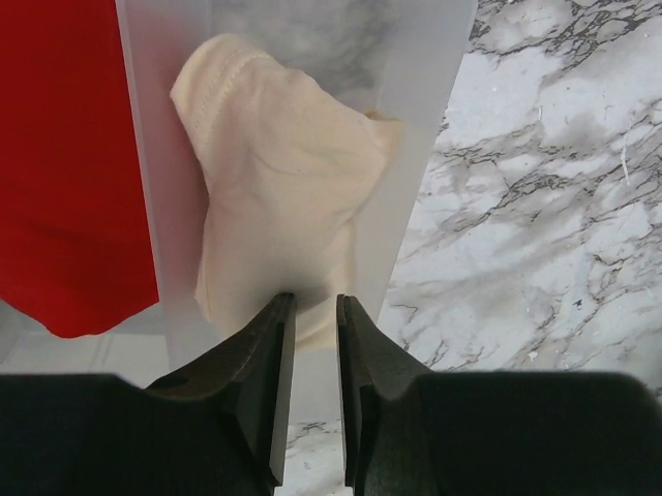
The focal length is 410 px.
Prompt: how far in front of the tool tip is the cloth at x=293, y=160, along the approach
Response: 0.020m

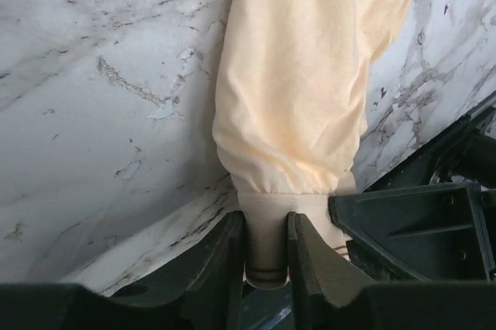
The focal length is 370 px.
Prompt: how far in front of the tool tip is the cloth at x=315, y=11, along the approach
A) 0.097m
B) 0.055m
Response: B)

